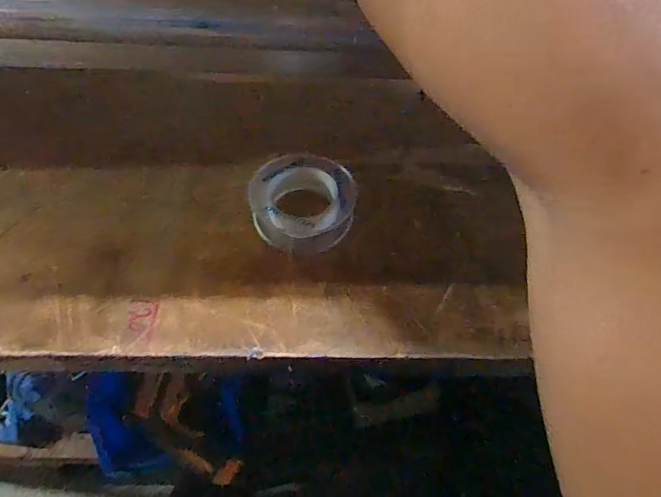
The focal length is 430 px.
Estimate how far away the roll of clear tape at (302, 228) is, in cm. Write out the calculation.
Edge pixels: (247, 199), (357, 199)
Physical size: about 6.5 cm
Size in the image = 357 - 247 = 110 px
Depth = focal length * physical size / size in the image = 430 * 6.5 / 110 = 25.4 cm
